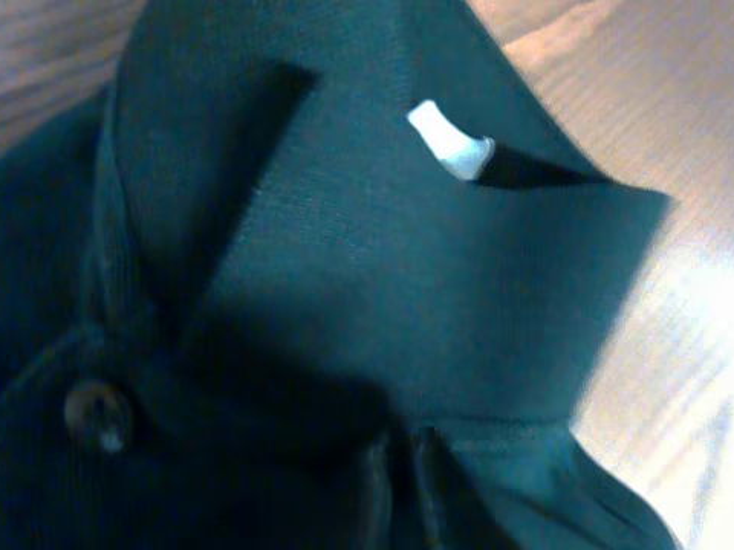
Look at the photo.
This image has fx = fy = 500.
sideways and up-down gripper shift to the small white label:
25 millimeters to the right and 28 millimeters up
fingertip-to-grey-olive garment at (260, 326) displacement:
35 millimeters to the left, 5 millimeters up and 37 millimeters forward
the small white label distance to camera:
201 millimeters
